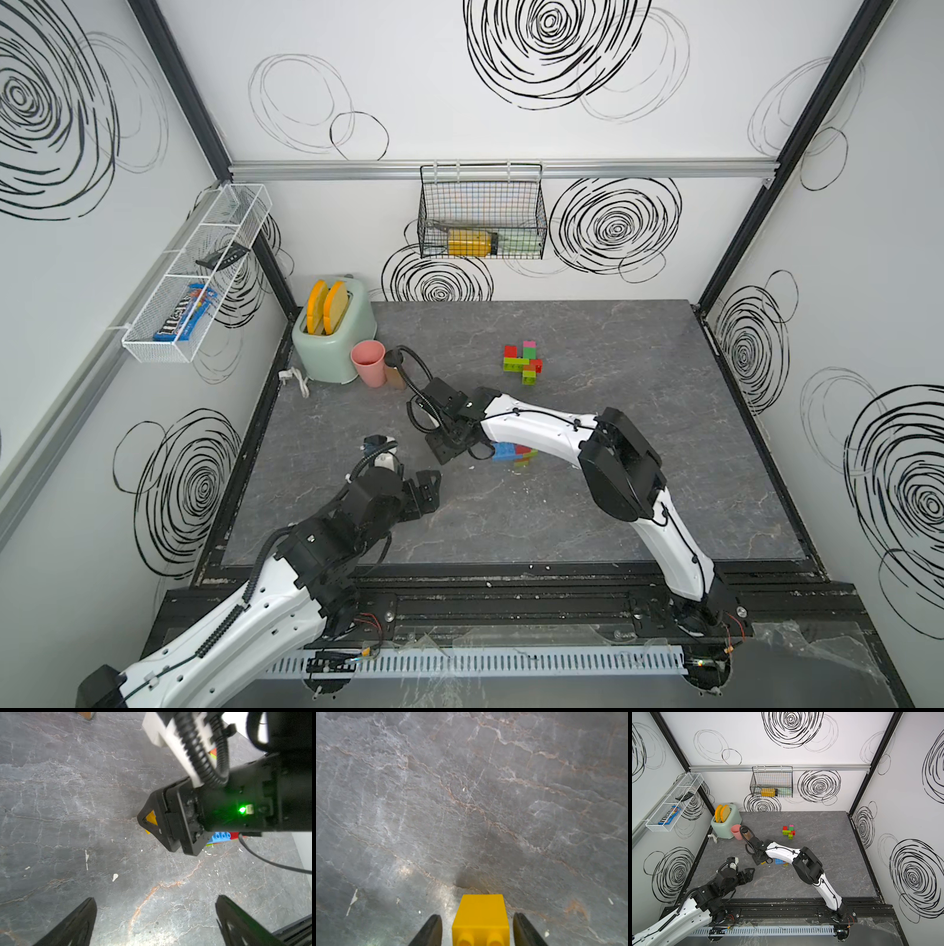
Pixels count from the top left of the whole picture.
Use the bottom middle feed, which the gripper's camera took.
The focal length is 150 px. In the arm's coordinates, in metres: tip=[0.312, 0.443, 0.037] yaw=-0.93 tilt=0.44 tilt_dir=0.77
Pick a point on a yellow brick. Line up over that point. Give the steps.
Yellow brick: at (481, 909)
Going straight down, the gripper lands at: (478, 920)
Gap right in the picture ≈ 0.002 m
Gap up in the picture ≈ 0.007 m
Picture right, in the arm's axes = (cos(yaw), sin(yaw)) = (cos(-0.93), sin(-0.93)) = (0.598, -0.802)
Picture up, in the arm's axes = (-sin(yaw), cos(yaw)) = (0.802, 0.598)
Move = gap right × picture right + gap up × picture up = 0.002 × (0.598, -0.802) + 0.007 × (0.802, 0.598) = (0.007, 0.003) m
Goal = tip + move = (0.312, 0.443) + (0.007, 0.003) = (0.319, 0.446) m
Distance to move = √(0.007² + 0.003²) = 0.008 m
Lined up already (within 0.02 m)? 0.008 < 0.02, so yes
